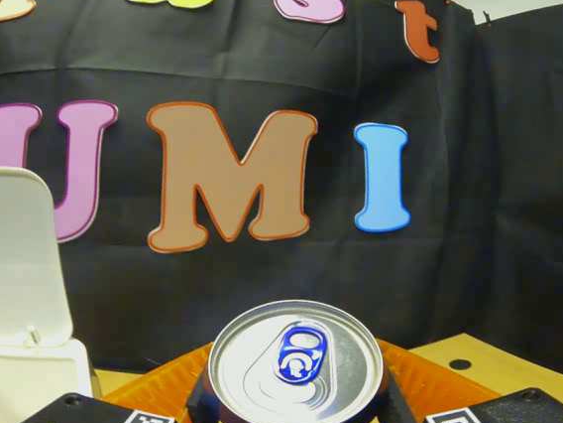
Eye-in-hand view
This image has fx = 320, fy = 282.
**Question:** So how much further back is the spot at pixel (285, 177) than the spot at pixel (47, 220), then? A rough figure will do.
**Answer:** 425 mm

**Question:** How far from the camera would you say the can at (294, 366) is? A rough figure will do.
**Answer:** 112 mm

**Question:** what is distance of the spot at pixel (370, 34) to the camera
A rough figure will do.
**Answer:** 646 mm

**Question:** Give the depth of the spot at pixel (93, 172) relative to the camera. A rough figure will do.
**Answer:** 505 mm

**Question:** From this vantage point, how far off is the spot at pixel (526, 184)? A rough figure will do.
**Answer:** 663 mm

**Question:** Tell me the distance from the camera to the spot at pixel (488, 8). A rough figure will do.
**Answer:** 761 mm

